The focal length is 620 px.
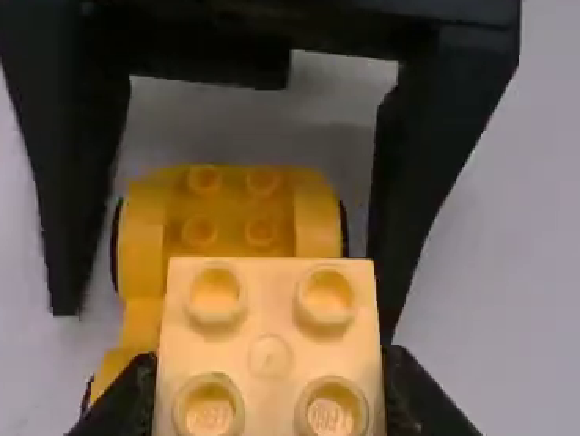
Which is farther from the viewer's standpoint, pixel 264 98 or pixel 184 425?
pixel 264 98

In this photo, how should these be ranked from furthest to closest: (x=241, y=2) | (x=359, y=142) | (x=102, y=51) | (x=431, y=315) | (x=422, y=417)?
(x=359, y=142), (x=431, y=315), (x=102, y=51), (x=241, y=2), (x=422, y=417)

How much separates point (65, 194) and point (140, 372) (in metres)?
0.07

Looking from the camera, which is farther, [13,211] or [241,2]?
[13,211]

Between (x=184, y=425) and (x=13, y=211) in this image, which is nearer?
(x=184, y=425)

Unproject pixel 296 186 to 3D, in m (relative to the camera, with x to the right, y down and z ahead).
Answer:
(0.002, -0.009, 0.164)

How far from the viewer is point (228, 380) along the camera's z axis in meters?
0.09

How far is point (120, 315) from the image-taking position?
17.2 centimetres

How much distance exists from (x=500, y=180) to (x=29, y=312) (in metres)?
0.15

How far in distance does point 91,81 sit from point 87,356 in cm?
7.3

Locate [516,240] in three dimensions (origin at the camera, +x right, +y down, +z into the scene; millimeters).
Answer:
(70, 7, 193)

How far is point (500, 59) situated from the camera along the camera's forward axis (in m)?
0.13

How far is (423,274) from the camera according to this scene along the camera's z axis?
0.607 ft

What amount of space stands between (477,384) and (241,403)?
0.340 feet

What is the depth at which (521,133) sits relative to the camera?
0.22 metres

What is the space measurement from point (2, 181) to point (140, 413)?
0.14 metres

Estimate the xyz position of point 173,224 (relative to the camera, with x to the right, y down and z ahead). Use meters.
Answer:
(-0.030, 0.001, 0.159)

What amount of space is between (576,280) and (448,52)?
0.303 feet

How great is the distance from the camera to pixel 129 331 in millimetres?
146

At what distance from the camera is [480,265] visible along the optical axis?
0.616 ft

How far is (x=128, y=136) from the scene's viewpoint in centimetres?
20.4

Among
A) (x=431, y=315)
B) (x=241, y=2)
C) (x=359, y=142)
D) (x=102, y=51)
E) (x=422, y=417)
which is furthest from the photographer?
(x=359, y=142)

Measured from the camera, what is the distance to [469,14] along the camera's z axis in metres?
0.13
